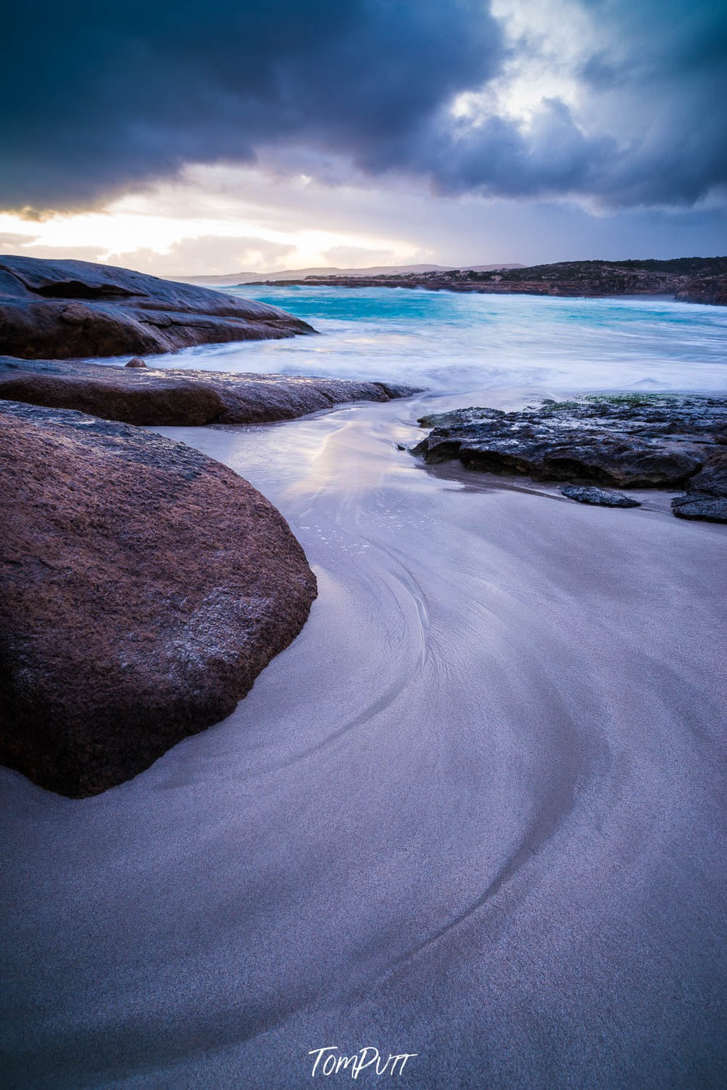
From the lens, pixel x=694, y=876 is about 1.78 m away.
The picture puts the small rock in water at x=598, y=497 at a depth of 3.84 m.
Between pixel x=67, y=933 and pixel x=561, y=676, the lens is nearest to pixel x=67, y=933.
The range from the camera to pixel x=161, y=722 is 2.00 m.
